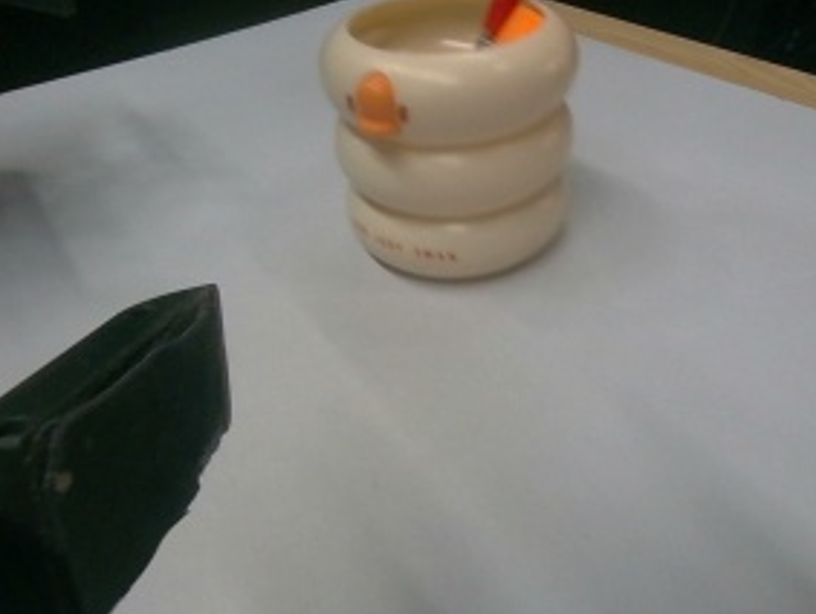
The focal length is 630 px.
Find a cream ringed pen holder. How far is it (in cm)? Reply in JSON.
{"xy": [452, 123], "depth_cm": 22.0}
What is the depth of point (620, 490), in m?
0.196
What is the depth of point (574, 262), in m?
0.282
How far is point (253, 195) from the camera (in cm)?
33.8
